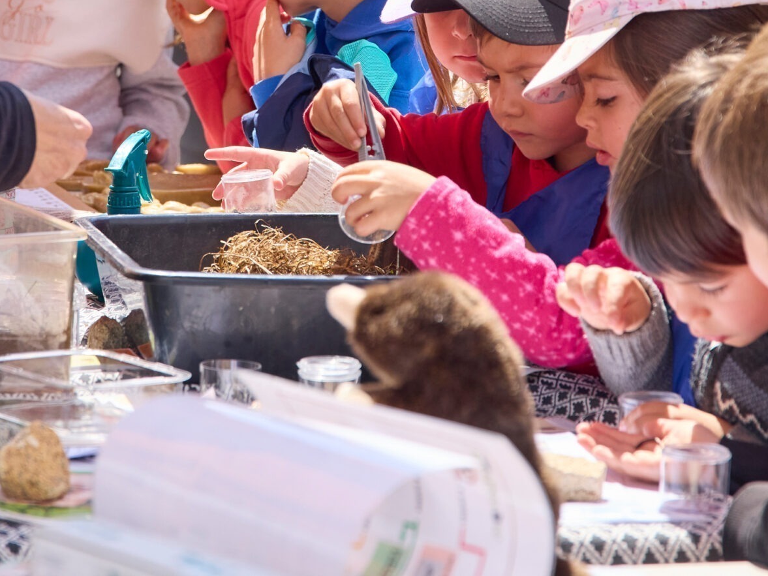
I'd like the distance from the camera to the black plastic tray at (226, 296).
2.455 m or so.
